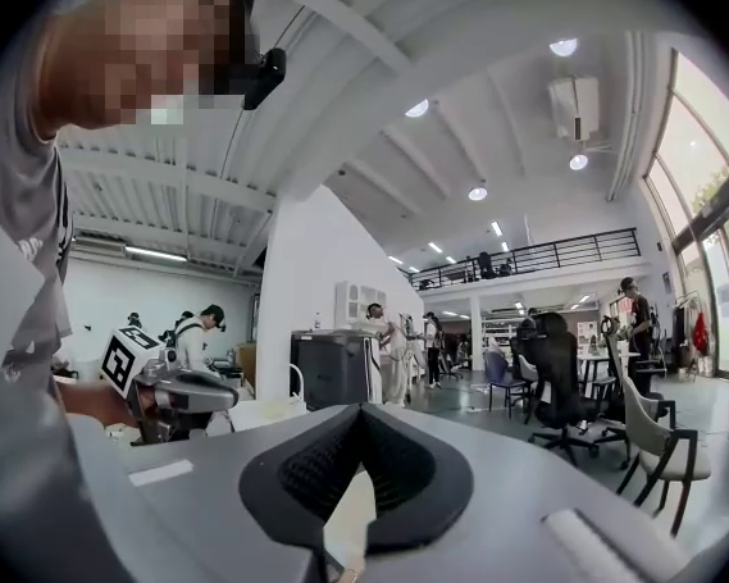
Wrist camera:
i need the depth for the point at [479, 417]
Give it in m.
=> Approximately 1.987 m.
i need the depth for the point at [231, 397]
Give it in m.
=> Approximately 0.201 m.
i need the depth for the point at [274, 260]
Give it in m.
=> Approximately 1.598 m.
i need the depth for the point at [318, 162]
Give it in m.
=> Approximately 1.417 m.
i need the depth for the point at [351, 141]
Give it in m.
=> Approximately 1.230 m.
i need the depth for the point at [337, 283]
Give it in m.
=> Approximately 3.182 m.
